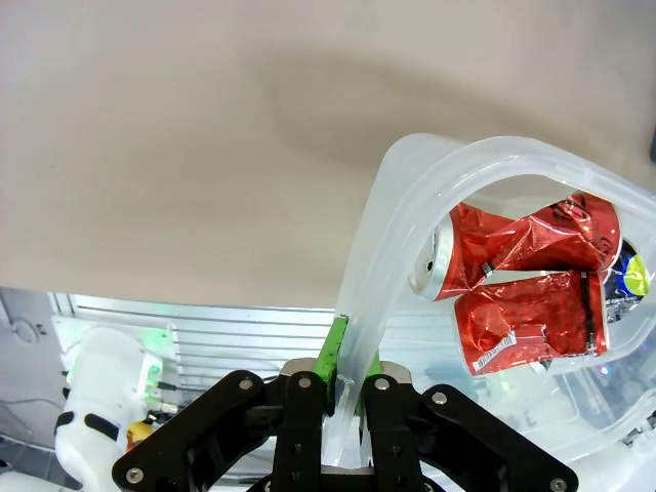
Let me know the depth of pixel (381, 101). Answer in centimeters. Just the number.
29.3
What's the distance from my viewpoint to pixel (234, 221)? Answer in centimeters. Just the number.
33.4
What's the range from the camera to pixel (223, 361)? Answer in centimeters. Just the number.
62.9
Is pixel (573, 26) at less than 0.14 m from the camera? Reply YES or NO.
NO.
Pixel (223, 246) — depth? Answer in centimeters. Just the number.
34.6
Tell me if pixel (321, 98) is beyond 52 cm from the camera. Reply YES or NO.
NO.
